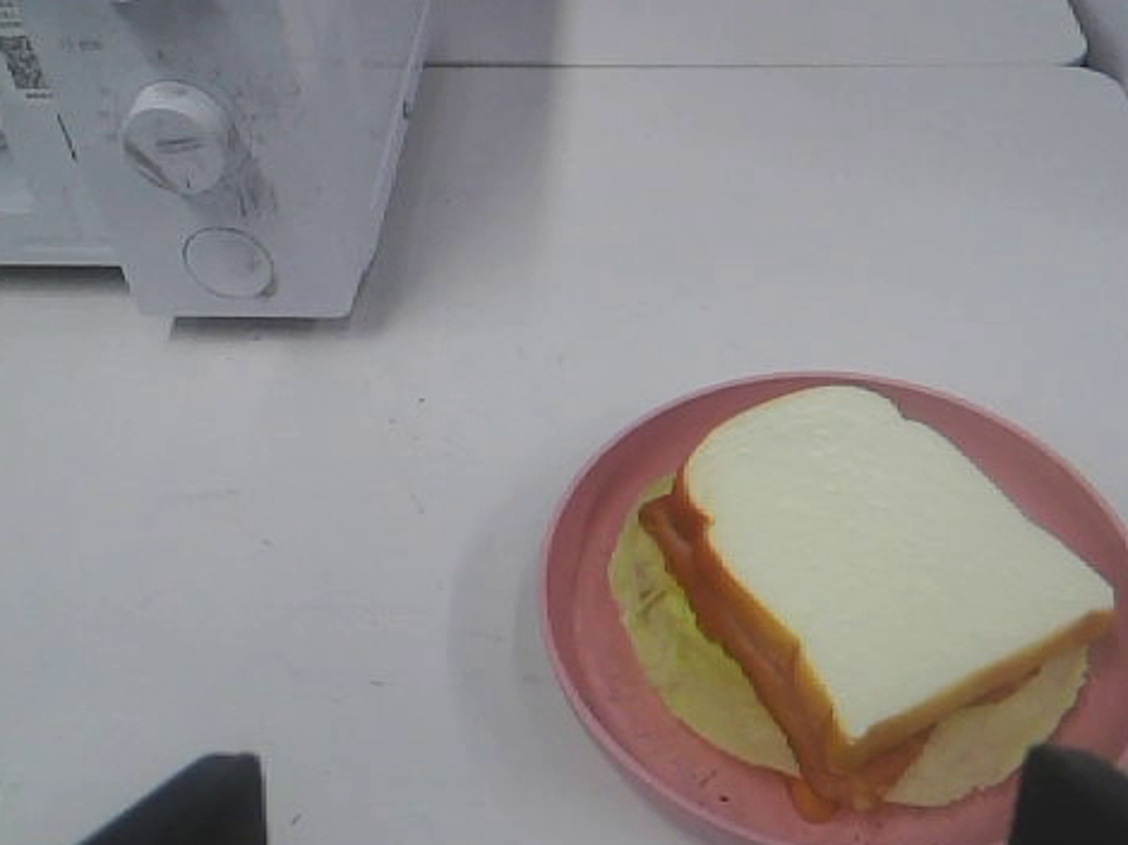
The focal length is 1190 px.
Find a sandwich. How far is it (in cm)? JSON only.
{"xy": [886, 601], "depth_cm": 37.5}
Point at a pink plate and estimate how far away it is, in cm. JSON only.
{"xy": [738, 800], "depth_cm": 38.2}
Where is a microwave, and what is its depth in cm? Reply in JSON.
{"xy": [188, 140], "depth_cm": 44.0}
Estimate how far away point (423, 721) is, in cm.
40.9
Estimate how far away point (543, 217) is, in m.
0.598
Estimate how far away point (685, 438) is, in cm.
46.2
